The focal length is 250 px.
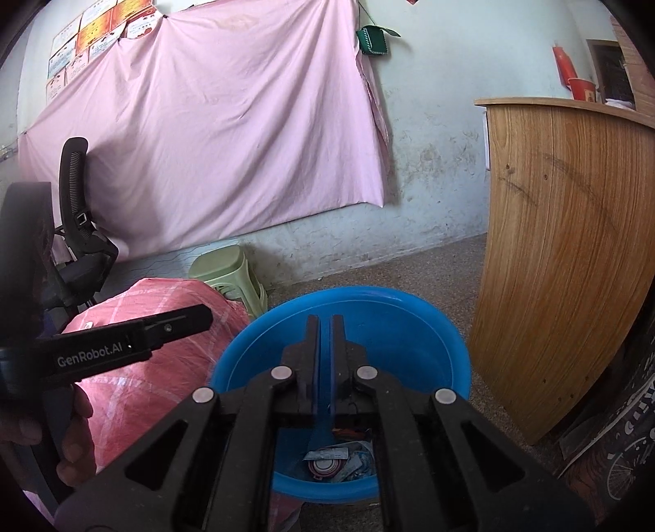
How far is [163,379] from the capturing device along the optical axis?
188mm

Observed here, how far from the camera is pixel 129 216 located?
0.884 metres

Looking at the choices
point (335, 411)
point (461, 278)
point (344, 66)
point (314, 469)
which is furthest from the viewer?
point (461, 278)

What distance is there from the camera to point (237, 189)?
0.938 meters

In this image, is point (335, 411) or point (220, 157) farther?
point (220, 157)

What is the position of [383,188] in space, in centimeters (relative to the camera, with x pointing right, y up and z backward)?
(24.5, 29.3, -96.6)

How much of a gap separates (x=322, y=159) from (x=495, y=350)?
0.907 m

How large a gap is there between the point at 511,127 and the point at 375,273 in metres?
0.933

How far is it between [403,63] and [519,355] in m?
1.189

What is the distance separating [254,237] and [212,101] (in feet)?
2.053

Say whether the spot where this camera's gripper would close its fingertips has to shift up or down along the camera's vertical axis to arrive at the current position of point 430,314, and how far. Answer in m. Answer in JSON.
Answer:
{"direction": "down", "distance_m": 0.023}

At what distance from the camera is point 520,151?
30.4 cm

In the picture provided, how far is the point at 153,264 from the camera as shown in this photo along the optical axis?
41.11 inches

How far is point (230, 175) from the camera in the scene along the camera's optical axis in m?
0.909

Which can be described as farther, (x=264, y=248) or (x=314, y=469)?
(x=264, y=248)

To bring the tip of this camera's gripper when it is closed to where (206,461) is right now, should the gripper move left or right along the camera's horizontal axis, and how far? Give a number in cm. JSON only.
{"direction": "left", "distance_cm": 3.2}

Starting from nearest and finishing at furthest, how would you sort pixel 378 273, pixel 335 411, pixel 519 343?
pixel 335 411, pixel 519 343, pixel 378 273

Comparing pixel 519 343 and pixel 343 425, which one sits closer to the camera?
pixel 343 425

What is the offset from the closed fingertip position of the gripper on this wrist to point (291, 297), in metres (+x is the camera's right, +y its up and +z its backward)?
(-0.146, -0.131, -1.007)

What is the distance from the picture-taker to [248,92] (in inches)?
31.27

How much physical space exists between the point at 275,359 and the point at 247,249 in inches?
33.90

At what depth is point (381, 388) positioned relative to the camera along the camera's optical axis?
0.068 meters

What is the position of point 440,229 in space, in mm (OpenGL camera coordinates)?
(628, 165, -1234)

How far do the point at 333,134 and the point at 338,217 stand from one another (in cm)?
37.0

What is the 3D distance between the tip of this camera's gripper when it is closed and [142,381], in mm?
193

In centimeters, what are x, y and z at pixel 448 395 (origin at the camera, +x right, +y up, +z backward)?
(3.8, -4.1, -6.2)

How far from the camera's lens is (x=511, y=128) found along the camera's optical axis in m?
0.303
